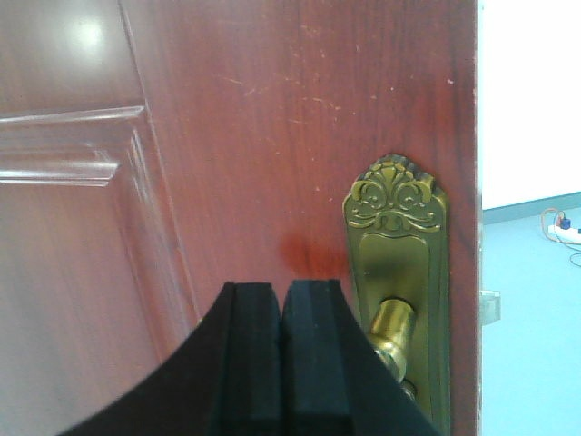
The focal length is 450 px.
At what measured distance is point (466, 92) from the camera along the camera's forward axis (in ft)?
0.632

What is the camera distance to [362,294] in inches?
9.96

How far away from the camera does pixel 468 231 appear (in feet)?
0.701

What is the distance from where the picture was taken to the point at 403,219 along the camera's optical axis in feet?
0.722

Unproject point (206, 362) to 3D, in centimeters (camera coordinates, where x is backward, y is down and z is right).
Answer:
(-8.0, 2.9, -1.3)

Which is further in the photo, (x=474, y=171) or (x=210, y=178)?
(x=210, y=178)

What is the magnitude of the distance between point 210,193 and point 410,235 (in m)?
0.124

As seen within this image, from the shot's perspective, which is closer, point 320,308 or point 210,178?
point 320,308

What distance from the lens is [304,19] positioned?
21.0 centimetres

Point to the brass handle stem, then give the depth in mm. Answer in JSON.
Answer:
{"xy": [392, 325], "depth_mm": 226}

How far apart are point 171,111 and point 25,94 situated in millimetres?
100

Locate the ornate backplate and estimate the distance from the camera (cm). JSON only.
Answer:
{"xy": [399, 273], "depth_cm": 23.4}

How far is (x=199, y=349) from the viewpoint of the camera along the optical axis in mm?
85

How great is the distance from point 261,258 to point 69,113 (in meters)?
0.151

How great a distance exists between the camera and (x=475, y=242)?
21.5 cm

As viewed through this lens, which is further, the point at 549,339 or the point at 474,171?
the point at 549,339

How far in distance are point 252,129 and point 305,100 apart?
0.036m

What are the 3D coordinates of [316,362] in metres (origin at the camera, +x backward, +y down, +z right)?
(-0.081, 0.029, 0.006)

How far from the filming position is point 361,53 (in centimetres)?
20.5
